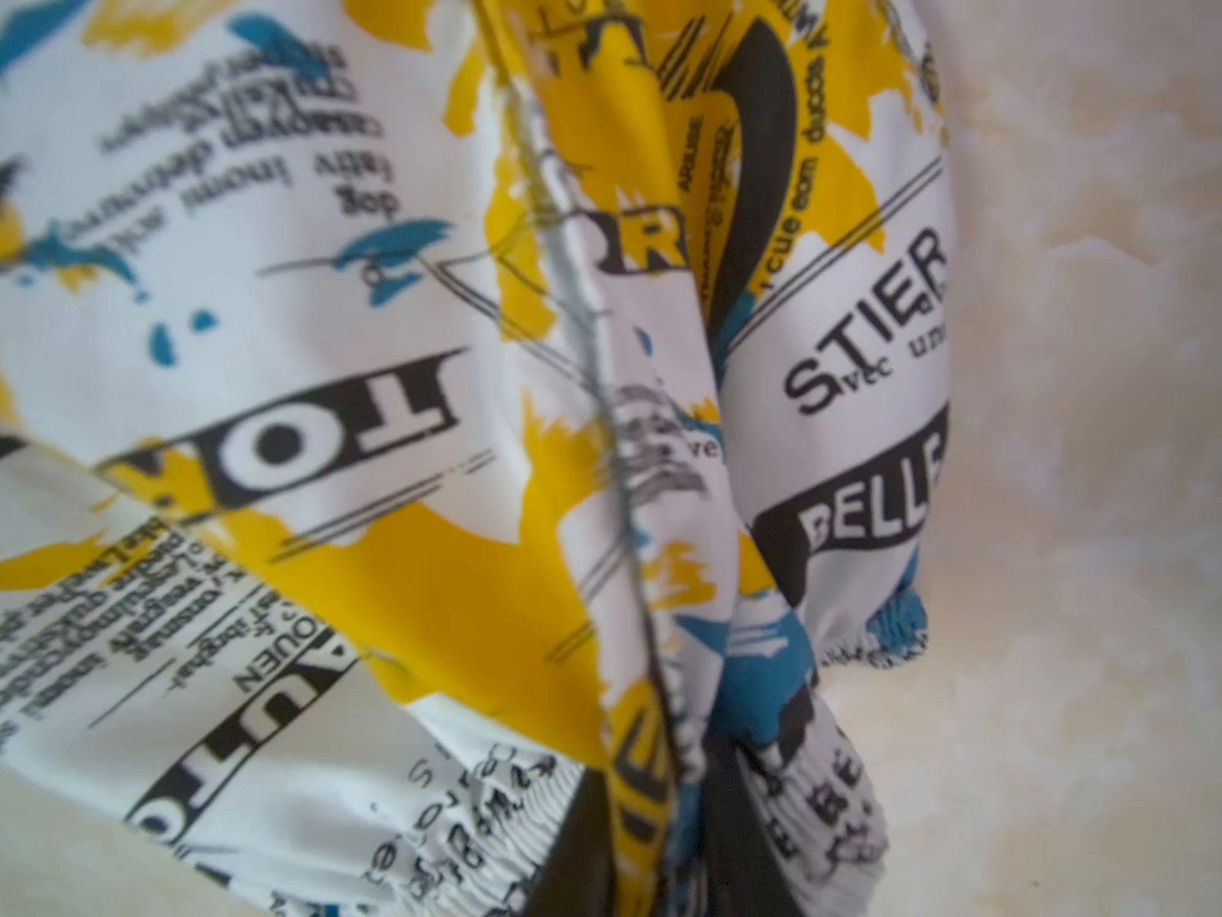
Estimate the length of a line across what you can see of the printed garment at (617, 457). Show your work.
Physical size: about 13.1 cm
Opposite edges: (65, 457), (942, 457)
Size in pixels = 942 - 65 = 877 px
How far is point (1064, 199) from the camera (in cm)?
12.2
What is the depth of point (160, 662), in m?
0.111
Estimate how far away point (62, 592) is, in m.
0.110
